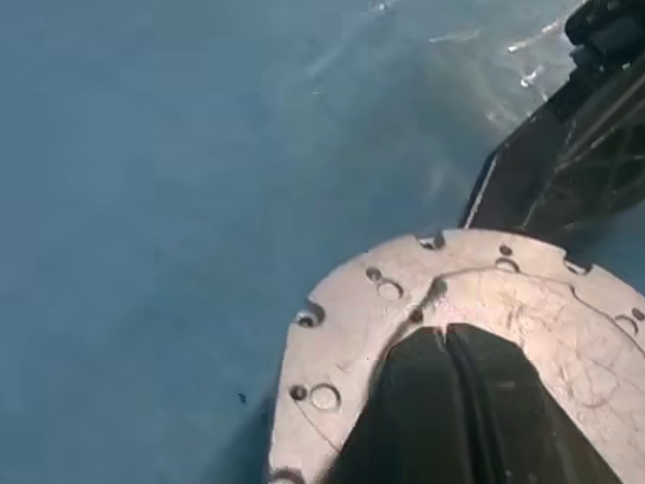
- estimated depth of pixel (195, 314) (cm): 16.2
- pixel (51, 441) camera distance (cm): 13.6
- distance from pixel (195, 314) to pixel (116, 149) (cm): 6.1
- distance from camera to pixel (563, 257) (cm): 13.7
- pixel (644, 24) distance from viewpoint (cm): 17.7
- distance between pixel (92, 297) and pixel (644, 24) (cm): 16.2
- proximity winner pixel (116, 149) vs pixel (92, 297): pixel (92, 297)
